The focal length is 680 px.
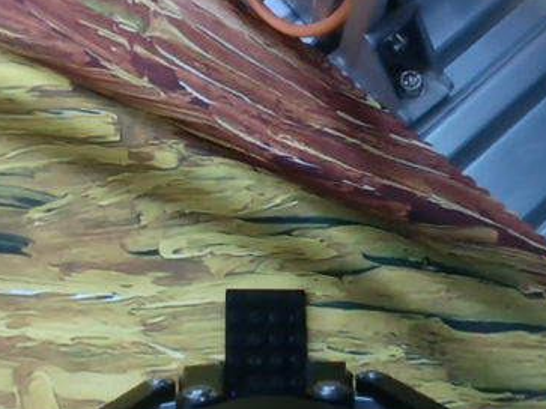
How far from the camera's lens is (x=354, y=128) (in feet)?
0.927

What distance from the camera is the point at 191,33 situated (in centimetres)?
29.1

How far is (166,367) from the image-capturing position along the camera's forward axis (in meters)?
0.258

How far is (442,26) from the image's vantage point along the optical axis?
0.302 meters

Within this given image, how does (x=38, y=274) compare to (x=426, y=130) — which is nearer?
(x=38, y=274)

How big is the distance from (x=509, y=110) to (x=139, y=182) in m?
0.160

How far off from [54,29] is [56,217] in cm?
8.3

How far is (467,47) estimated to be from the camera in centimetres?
30.0

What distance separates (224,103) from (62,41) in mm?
74

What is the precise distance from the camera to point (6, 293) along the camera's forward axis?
26.3 cm

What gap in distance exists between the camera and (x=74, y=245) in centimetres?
26.7

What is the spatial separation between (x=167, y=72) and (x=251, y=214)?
0.245 feet

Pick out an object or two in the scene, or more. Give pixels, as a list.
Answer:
- flat black block [266, 343]

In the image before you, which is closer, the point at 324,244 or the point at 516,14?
the point at 324,244

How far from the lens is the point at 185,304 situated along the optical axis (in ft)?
0.867

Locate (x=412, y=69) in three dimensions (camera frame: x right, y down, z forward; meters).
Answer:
(0.057, -0.055, 0.276)

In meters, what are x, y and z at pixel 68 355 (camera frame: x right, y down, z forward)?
(-0.077, 0.057, 0.258)
